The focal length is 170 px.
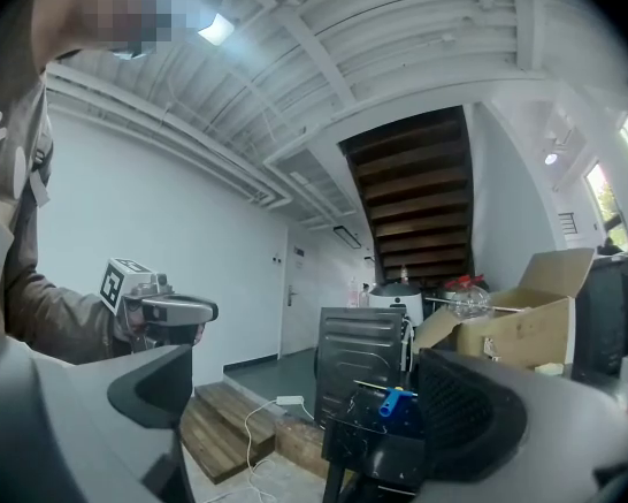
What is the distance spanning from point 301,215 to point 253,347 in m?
2.318

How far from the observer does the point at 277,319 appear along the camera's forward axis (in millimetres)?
2365

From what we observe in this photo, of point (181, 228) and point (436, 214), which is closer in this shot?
point (181, 228)

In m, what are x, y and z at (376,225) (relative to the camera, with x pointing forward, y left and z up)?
(2.314, -0.854, 0.364)

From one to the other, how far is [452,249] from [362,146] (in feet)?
5.874

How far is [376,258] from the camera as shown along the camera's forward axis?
253.3cm

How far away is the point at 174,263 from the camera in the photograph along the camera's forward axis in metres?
1.319

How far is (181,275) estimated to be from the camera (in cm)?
135.8

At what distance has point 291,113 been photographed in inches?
57.87

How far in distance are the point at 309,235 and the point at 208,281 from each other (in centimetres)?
221.9

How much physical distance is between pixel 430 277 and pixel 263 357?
8.815 feet

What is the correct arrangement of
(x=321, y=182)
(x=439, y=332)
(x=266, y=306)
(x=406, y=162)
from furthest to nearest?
1. (x=321, y=182)
2. (x=266, y=306)
3. (x=406, y=162)
4. (x=439, y=332)

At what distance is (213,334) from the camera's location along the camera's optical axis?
1.518m

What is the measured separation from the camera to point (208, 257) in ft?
5.385

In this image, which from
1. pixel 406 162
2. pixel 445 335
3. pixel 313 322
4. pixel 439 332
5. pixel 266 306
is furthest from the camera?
pixel 313 322

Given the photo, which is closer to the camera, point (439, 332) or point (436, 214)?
point (439, 332)

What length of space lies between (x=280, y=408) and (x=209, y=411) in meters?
0.643

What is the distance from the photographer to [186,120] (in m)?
1.286

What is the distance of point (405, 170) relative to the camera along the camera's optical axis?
1716 millimetres

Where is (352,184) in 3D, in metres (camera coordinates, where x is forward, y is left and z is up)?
(2.166, -0.501, 0.859)

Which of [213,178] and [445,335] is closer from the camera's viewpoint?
[445,335]

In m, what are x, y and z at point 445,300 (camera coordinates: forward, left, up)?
(1.028, -0.917, -0.323)

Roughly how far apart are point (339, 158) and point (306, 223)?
5.247 ft
